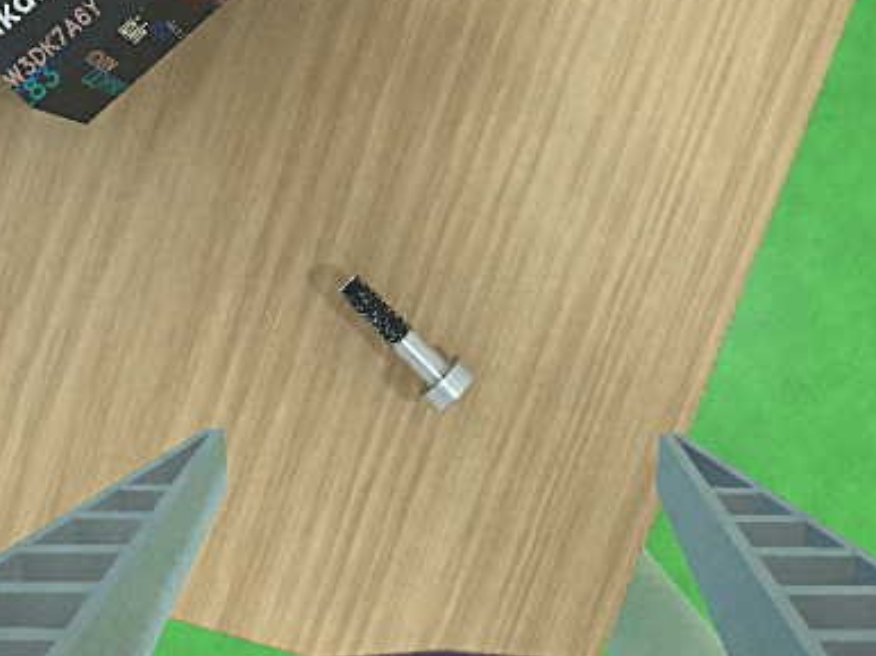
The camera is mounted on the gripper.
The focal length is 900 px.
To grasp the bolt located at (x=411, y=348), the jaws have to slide left.
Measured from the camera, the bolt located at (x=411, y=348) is 453 mm away.
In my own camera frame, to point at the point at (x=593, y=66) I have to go up.
